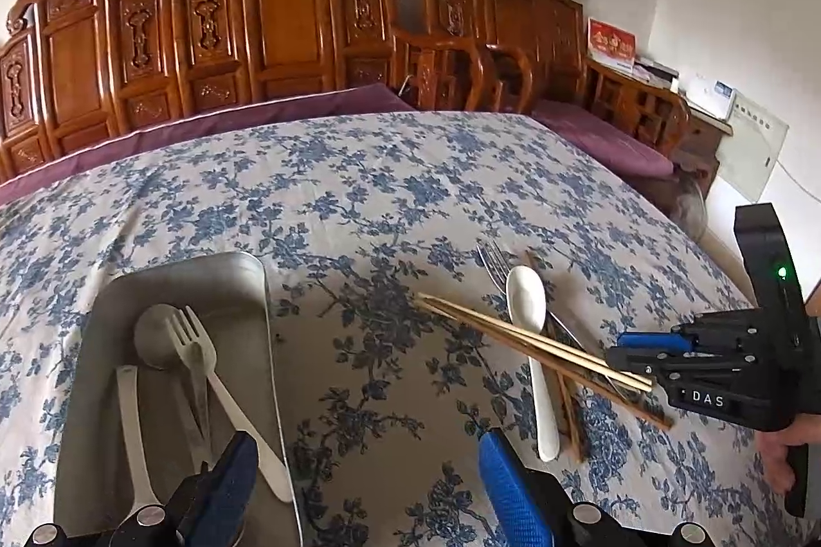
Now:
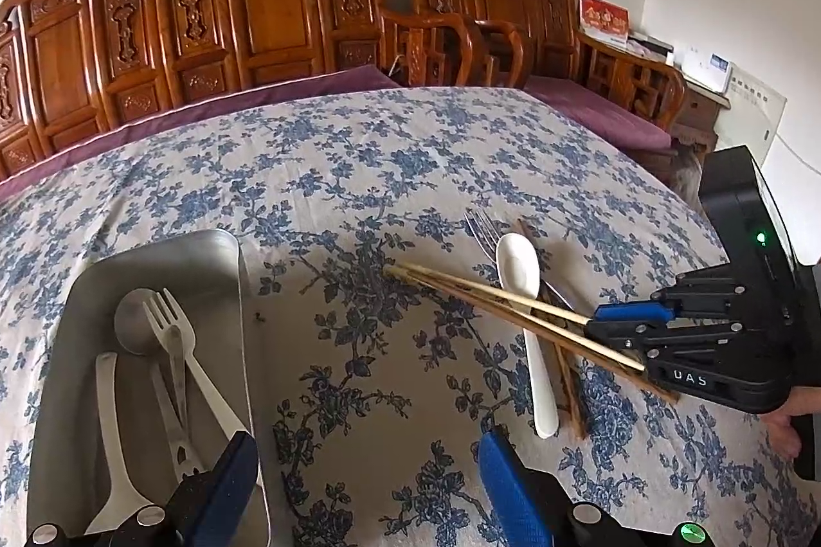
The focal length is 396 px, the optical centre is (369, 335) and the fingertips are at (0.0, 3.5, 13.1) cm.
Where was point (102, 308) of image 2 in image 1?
[123, 321]
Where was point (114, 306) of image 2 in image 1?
[134, 320]
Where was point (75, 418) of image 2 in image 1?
[97, 430]
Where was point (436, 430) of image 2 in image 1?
[447, 451]
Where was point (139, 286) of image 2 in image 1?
[161, 302]
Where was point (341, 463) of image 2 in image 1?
[357, 480]
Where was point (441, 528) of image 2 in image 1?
[450, 542]
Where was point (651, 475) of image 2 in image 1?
[643, 496]
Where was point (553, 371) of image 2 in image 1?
[555, 398]
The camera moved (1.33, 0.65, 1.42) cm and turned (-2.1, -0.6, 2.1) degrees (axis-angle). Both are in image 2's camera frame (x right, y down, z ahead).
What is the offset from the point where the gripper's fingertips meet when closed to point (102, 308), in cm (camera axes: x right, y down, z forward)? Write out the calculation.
In image 1: (123, 321)
Lens distortion: too large to triangulate
Estimated depth ≈ 23.1 cm
Right of the camera ≈ -18.7 cm
Down from the camera ≈ -1.9 cm
Offset = (right, down, depth) - fingertips = (-18.7, -1.9, 23.1) - (0.0, 3.5, 13.1) = (-18.7, -5.4, 10.0) cm
Would the fingertips close on that exact spot? no
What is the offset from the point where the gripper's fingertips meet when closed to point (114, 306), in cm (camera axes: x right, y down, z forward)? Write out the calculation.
In image 1: (134, 320)
Lens distortion: too large to triangulate
Estimated depth ≈ 24.1 cm
Right of the camera ≈ -18.4 cm
Down from the camera ≈ -2.0 cm
Offset = (right, down, depth) - fingertips = (-18.4, -2.0, 24.1) - (0.0, 3.5, 13.1) = (-18.4, -5.5, 11.0) cm
Would the fingertips close on that exact spot? no
